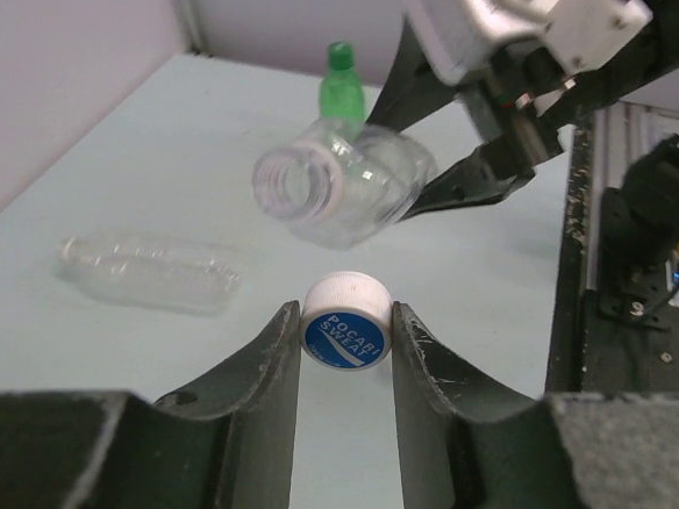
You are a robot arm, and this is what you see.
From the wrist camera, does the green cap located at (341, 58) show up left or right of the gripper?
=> left
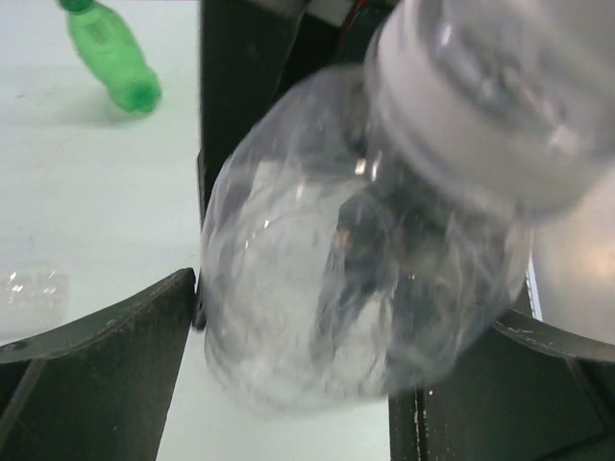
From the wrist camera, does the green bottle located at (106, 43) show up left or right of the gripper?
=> left
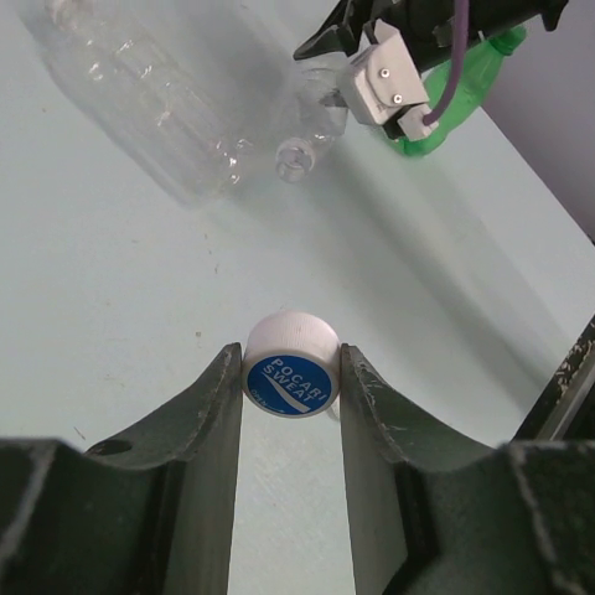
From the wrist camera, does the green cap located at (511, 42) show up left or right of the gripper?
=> right
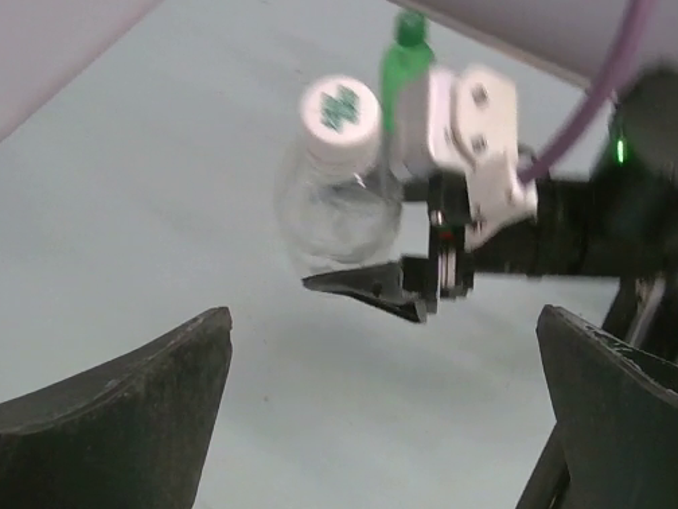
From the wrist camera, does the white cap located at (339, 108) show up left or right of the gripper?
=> left
